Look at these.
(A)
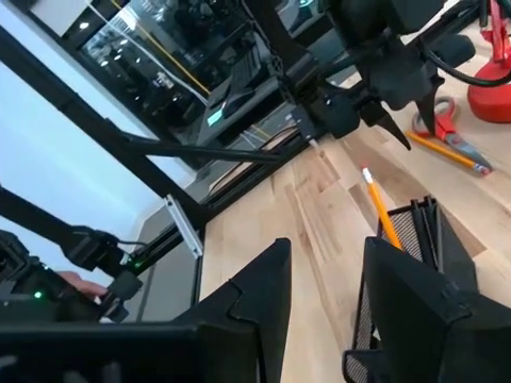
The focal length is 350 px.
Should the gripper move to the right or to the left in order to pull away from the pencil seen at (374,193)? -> left
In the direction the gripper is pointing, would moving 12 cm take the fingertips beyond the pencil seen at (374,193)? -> no
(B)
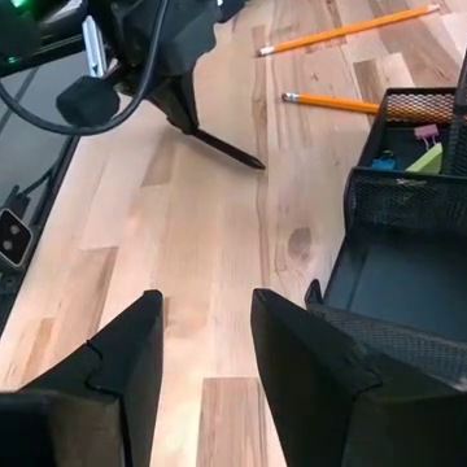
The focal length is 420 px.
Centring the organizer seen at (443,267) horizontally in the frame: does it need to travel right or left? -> left
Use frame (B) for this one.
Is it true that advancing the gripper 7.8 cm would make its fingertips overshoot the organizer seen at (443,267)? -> no
